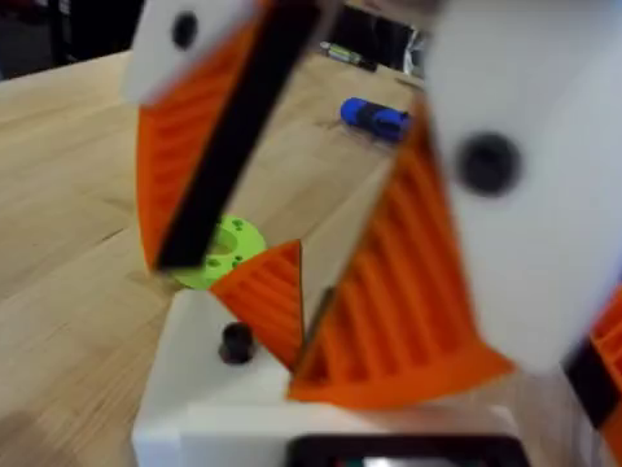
the surface at (331, 251) z-depth (mm):
455
the surface at (80, 283) range from camera (mm):
358
the surface at (80, 283) to the surface at (7, 448) dist (mm):
131
Distance (the surface at (331, 251), the surface at (36, 21)) (mm):
3676
lens-to-surface at (213, 418) distance (mm):
100
range the surface at (213, 418) to the surface at (267, 201) (mm):
407
shallower of the surface at (7, 448) and the surface at (267, 201):
surface at (7, 448)
